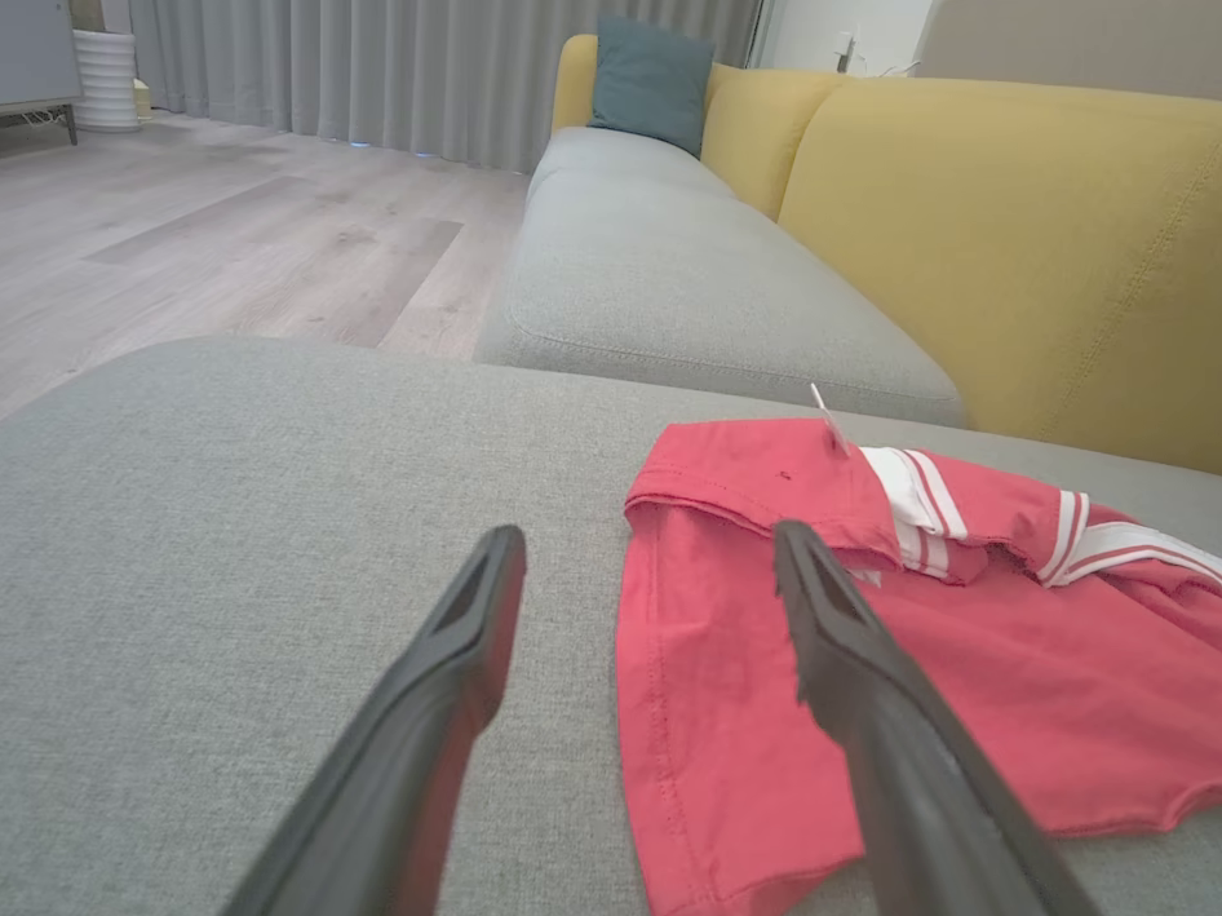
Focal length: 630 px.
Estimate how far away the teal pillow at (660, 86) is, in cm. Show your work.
Actual size ≈ 43.7 cm
Endpoints: (595, 78), (704, 92)
Size in pixels = √((704 - 595)² + (92 - 78)²) = 110 px
Depth = focal length × actual size / size in pixels = 630 × 43.7 / 110 = 250.3 cm
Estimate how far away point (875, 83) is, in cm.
127.3
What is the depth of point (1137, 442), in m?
0.685
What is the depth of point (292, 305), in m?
1.403
